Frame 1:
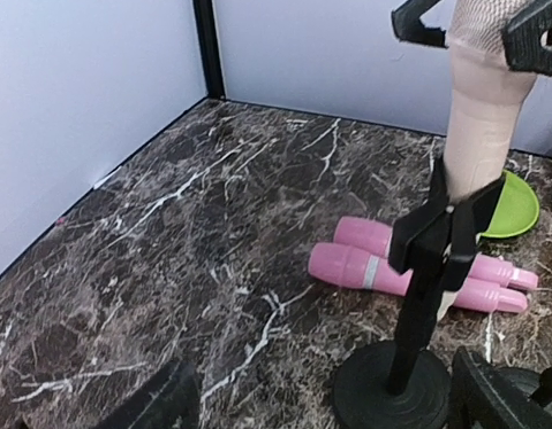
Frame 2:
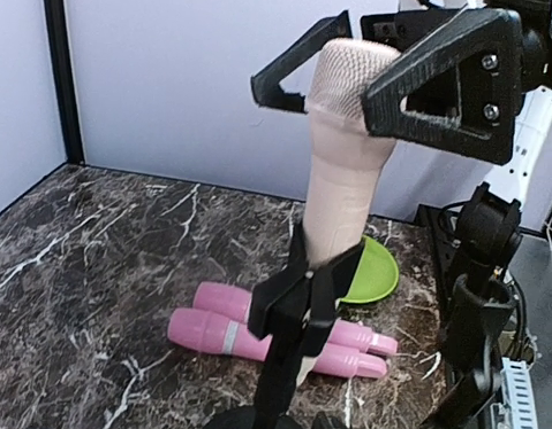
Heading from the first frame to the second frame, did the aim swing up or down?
up
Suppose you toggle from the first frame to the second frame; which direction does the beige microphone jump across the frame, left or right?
left
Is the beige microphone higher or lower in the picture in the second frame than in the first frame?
lower
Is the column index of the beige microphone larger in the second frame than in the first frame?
no
